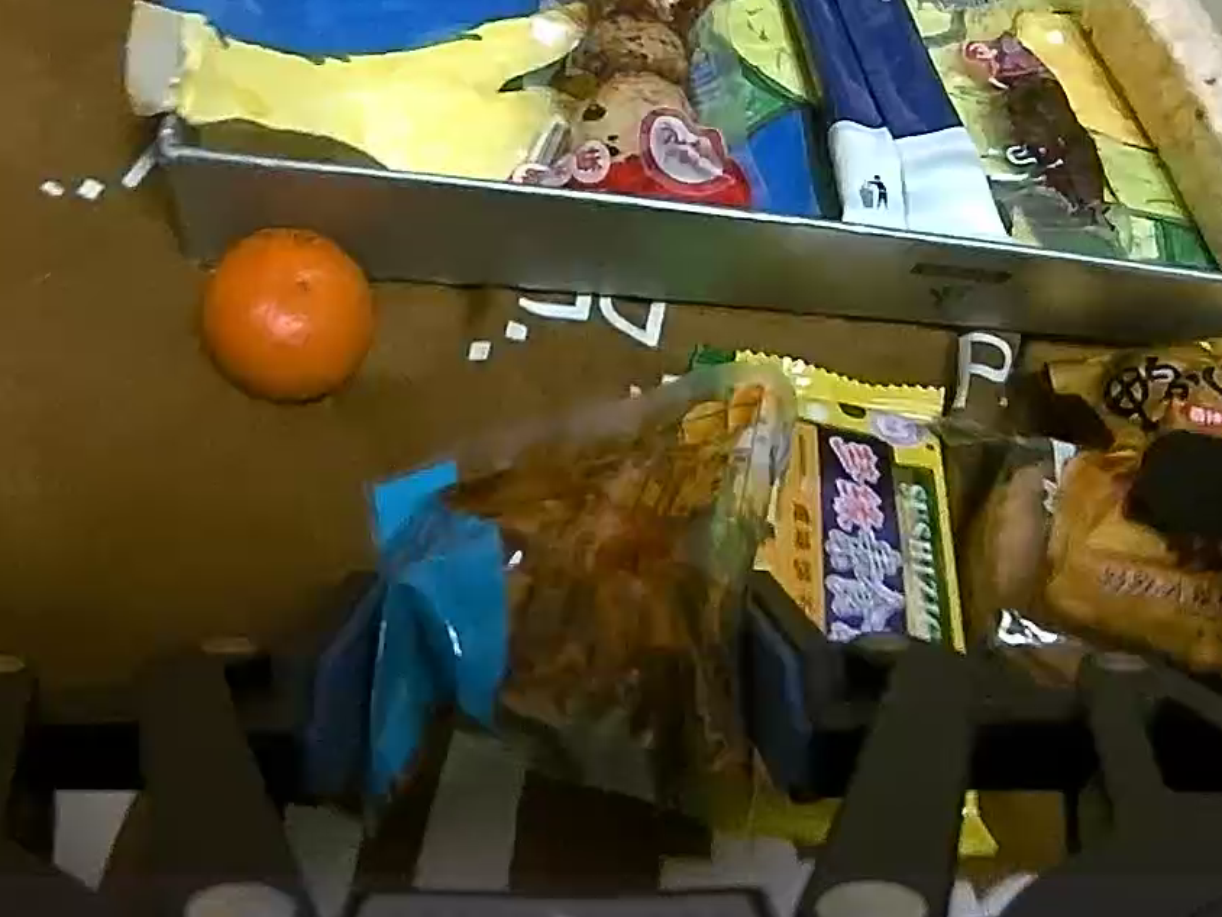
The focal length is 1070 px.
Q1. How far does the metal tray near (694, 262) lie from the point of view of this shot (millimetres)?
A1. Its depth is about 221 millimetres.

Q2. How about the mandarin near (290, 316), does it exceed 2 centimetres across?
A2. yes

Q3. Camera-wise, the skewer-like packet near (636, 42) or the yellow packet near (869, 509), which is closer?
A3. That would be the yellow packet.

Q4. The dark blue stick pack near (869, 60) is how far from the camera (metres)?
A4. The depth is 0.278 metres.

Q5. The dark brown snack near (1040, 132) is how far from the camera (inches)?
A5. Somewhere near 10.8 inches.

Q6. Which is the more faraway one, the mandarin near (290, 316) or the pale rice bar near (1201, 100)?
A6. I think the pale rice bar.

